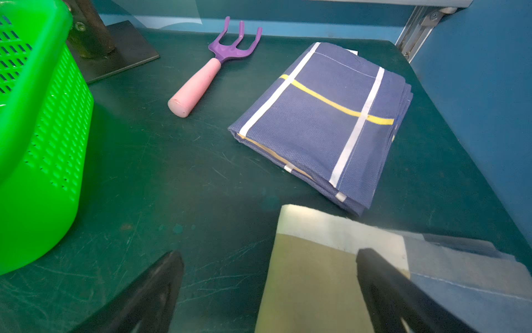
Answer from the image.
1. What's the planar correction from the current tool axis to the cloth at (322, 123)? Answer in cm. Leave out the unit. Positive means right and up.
7.3, 2.1
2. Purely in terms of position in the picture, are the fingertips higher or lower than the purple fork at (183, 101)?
Lower.
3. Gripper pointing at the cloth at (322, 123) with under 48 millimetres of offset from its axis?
No.
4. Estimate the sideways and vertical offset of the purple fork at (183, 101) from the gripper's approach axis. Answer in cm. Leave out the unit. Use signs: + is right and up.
-10.3, 4.6
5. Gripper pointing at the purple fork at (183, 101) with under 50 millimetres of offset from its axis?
No.
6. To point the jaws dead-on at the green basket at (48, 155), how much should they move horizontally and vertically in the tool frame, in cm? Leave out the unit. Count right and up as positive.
-17.3, 2.5
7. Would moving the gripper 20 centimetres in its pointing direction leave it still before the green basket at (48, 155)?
No.
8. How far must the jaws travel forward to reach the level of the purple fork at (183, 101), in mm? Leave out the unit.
176
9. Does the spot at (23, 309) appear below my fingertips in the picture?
Yes.
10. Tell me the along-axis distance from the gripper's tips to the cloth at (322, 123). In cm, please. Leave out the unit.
17.5
